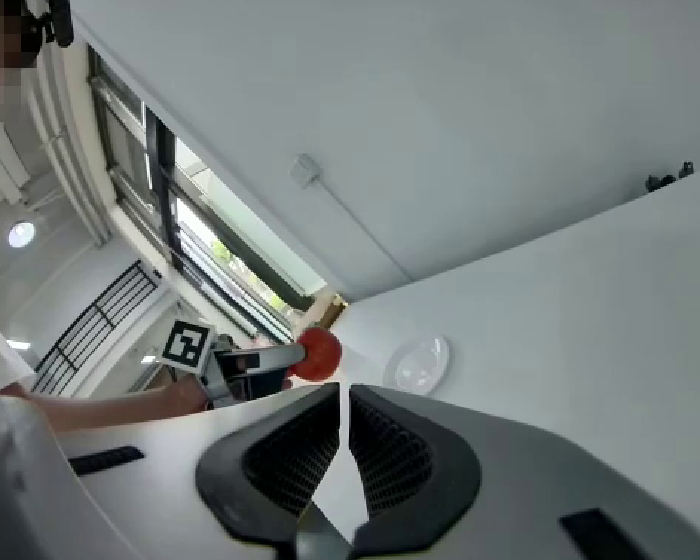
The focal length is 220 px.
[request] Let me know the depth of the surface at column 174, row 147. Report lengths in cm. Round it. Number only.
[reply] 133
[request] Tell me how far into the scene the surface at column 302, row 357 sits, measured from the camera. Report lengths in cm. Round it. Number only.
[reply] 28
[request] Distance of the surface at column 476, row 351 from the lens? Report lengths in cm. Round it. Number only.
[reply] 33
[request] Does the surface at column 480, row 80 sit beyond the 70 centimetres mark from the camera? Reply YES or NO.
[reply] NO.
